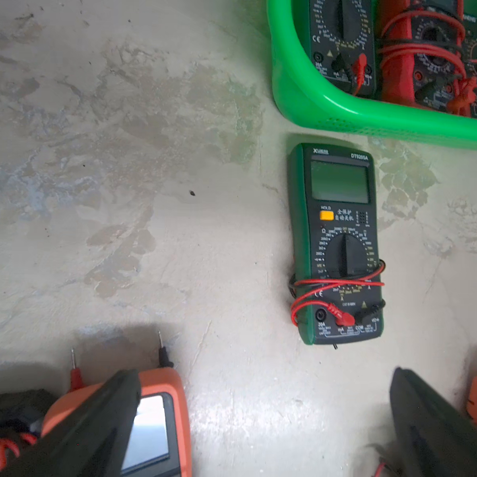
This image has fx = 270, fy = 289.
The green multimeter at (330, 173), left or right of the fingertips, and how much? Reply in plain English.
Answer:
Close to 5.7 centimetres right.
Looking at the image, how far left or right of the fingertips is the orange multimeter at (158, 451)? Reply in plain English.
Answer:
Approximately 7.0 centimetres left.
Range to the orange multimeter at (158, 451)? Reply in plain English.
Answer:
Approximately 16.9 centimetres.
How far away along the pointing direction is the green multimeter at (330, 173) from the gripper fingertips? Reply in plain English.
Answer:
Approximately 17.9 centimetres.
In image space from the wrist cam, does the gripper go up or down toward the green multimeter at (330, 173)? Reply in plain English.
Answer:
Looks like up.
